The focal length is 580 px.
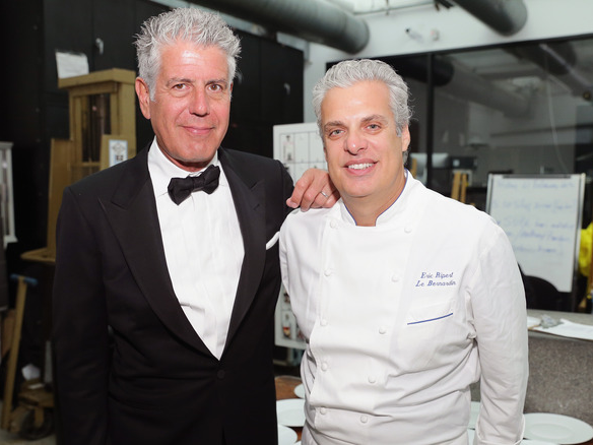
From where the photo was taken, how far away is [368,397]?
4.03 ft

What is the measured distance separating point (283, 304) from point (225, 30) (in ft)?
9.94

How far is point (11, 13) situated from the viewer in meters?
4.27

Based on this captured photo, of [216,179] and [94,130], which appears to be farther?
[94,130]

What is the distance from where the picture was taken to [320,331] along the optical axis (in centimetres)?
131

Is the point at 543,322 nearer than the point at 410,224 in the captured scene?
No

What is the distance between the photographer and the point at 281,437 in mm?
1727

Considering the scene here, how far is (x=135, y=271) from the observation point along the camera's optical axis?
1.29 metres

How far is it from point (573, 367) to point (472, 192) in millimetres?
4235

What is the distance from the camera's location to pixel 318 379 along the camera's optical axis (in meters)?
1.31

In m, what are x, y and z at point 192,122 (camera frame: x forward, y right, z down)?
(1.29, -0.23, -0.22)

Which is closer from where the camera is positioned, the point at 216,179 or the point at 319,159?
the point at 216,179

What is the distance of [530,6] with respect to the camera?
5705 millimetres

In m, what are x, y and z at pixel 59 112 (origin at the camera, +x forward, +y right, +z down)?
(4.23, -1.75, -0.81)

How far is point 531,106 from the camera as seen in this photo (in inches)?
235

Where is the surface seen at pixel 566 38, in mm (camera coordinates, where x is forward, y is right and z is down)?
(5576, 2590, -1771)

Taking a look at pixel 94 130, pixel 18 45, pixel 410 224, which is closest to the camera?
pixel 410 224

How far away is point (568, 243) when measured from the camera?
4574mm

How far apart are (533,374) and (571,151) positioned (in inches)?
172

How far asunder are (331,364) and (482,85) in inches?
218

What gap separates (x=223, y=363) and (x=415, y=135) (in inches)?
215

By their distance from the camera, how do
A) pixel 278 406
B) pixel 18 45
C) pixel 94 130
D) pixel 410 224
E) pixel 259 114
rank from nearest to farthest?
pixel 410 224
pixel 278 406
pixel 94 130
pixel 18 45
pixel 259 114

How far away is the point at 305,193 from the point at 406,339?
1.48ft
